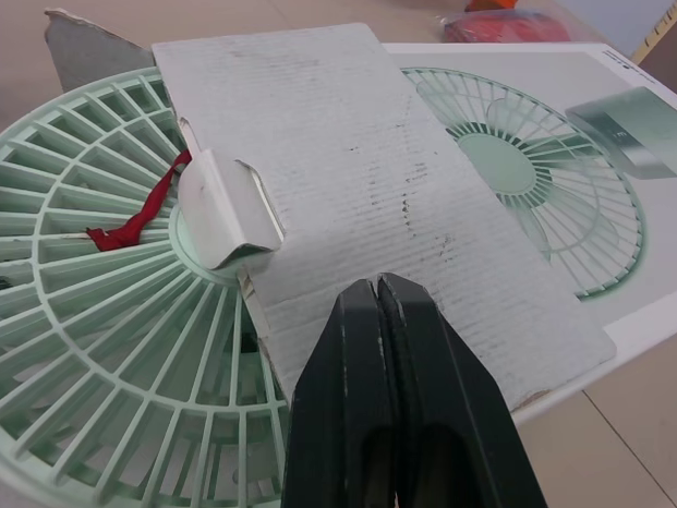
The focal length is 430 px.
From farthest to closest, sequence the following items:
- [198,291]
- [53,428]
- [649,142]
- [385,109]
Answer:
[649,142] > [385,109] > [198,291] > [53,428]

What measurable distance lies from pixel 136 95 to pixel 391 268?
4.05 inches

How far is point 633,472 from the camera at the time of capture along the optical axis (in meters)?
0.186

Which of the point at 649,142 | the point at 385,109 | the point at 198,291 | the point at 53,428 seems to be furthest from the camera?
the point at 649,142

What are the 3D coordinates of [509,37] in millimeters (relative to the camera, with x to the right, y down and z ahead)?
(168, -212, 414)

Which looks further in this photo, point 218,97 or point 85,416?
point 218,97

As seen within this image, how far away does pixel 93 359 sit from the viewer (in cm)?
9.8

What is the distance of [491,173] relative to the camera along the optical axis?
144mm

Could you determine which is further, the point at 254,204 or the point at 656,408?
the point at 656,408

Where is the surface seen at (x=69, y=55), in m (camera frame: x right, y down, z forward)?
(-0.097, -0.072, 0.153)

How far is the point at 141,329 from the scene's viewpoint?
107mm

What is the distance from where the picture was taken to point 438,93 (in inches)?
6.44

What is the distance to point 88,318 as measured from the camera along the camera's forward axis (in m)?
0.099

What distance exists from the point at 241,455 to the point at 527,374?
69 millimetres

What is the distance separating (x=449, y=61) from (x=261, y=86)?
0.290 ft

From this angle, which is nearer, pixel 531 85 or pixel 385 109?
pixel 385 109

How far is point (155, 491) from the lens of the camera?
8.7 cm

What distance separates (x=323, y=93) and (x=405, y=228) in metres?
0.056

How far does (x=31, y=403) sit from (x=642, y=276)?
16.8cm

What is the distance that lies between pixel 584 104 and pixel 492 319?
142 millimetres

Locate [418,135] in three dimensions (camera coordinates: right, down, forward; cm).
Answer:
(2.6, -3.9, 14.0)

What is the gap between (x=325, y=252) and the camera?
0.361 ft

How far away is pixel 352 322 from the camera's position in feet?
0.243
